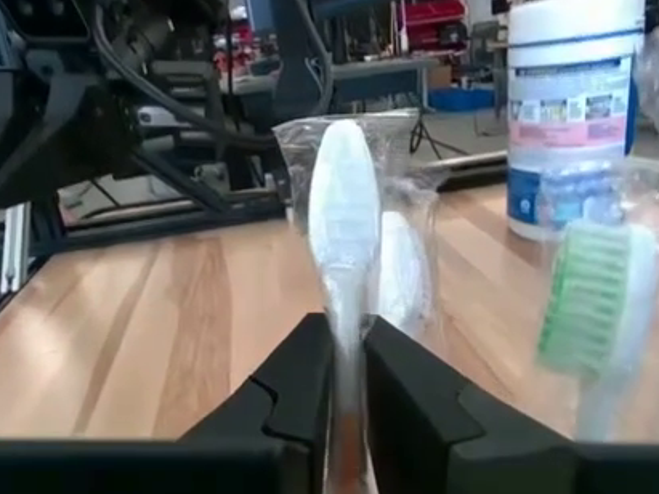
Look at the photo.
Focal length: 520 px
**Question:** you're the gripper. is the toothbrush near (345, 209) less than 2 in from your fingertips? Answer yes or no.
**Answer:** yes

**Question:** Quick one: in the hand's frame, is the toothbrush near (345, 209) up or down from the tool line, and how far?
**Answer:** up: 1.0 in

